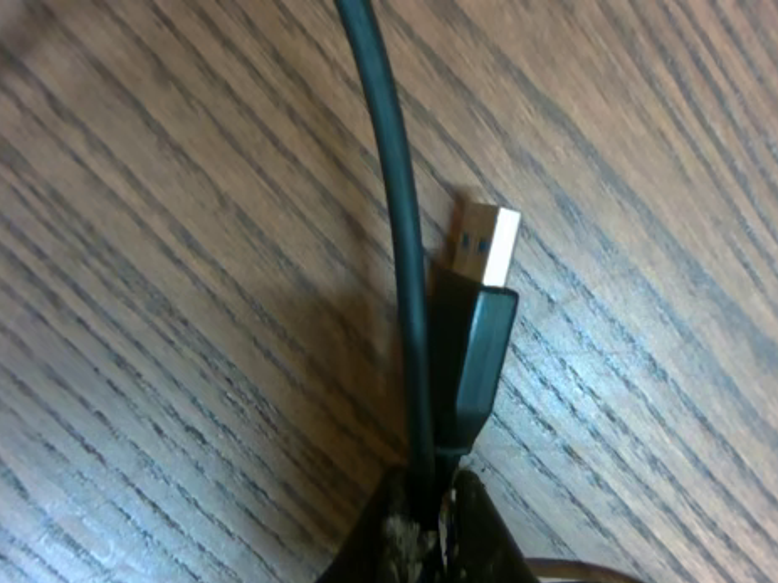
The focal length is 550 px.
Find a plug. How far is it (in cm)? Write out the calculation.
Location: (471, 301)
Opposite edges: (436, 456), (496, 208)
Span in the image = sqrt((496 - 436)^2 + (456 - 208)^2) = 255 px
True span ≈ 4.3 cm
Distance from the camera = focal length * true span / span in the image = 550 * 4.3 / 255 = 9.3 cm
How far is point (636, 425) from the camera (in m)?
0.109
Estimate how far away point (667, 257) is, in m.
0.106
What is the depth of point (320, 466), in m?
0.099
